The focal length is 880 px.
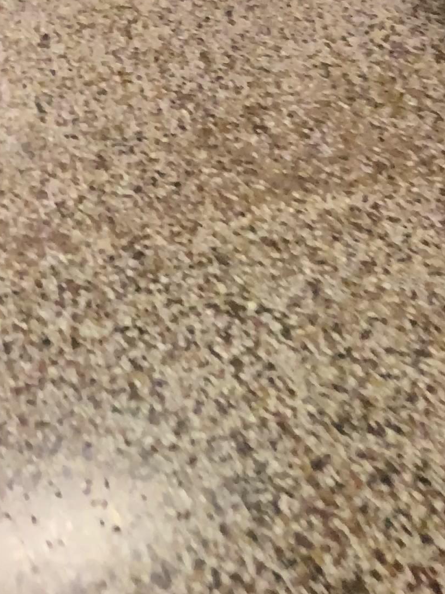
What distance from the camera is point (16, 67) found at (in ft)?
7.94

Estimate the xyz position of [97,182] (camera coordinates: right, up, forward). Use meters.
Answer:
(-0.28, 0.26, 2.04)

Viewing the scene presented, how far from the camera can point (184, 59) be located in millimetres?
2483

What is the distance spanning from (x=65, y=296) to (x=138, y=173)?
0.45 m

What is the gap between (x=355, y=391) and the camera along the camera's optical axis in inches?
62.2

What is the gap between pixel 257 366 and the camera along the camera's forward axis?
1617 mm

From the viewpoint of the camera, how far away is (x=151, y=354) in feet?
5.34

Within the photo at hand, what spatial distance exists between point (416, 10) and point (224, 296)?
1.46 metres

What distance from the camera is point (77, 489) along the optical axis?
1.39 m

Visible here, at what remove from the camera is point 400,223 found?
196cm

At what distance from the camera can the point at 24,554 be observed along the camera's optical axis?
1300 millimetres

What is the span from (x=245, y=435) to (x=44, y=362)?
1.30ft

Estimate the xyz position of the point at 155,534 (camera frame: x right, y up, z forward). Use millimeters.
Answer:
(-105, -369, 1340)

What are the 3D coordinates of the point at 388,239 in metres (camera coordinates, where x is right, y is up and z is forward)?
(0.36, 0.12, 1.92)

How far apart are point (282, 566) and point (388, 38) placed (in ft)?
5.89

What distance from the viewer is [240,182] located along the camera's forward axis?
206 cm
